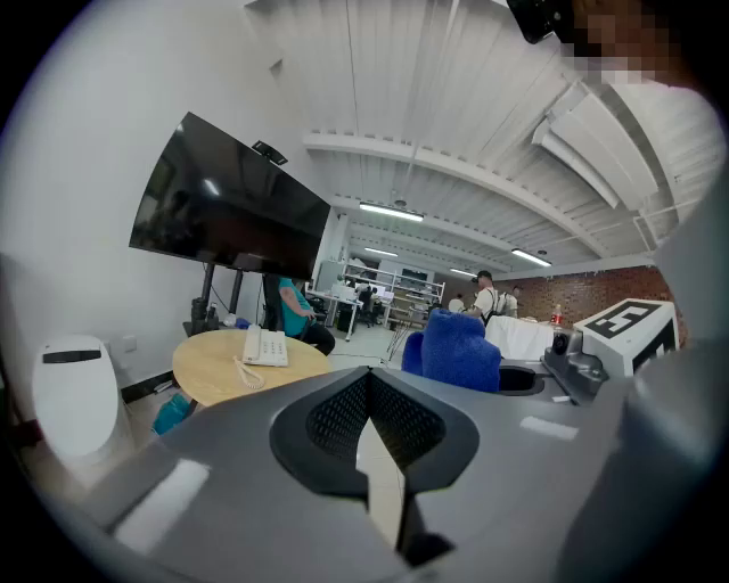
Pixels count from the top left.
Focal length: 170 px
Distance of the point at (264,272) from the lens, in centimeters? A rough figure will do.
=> Roughly 105 centimeters.
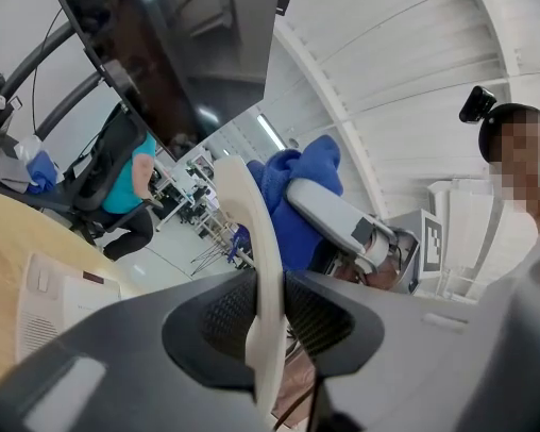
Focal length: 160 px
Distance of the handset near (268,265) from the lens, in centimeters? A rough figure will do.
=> Roughly 10 centimeters.
